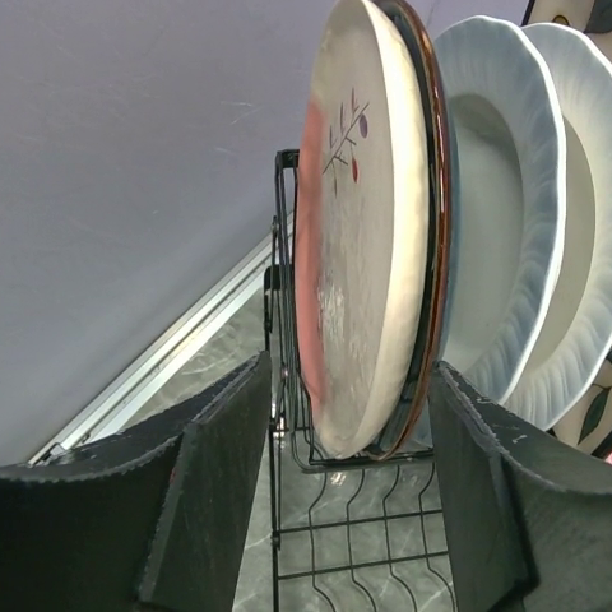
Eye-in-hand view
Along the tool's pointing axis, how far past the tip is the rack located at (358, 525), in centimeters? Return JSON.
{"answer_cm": 5.6}
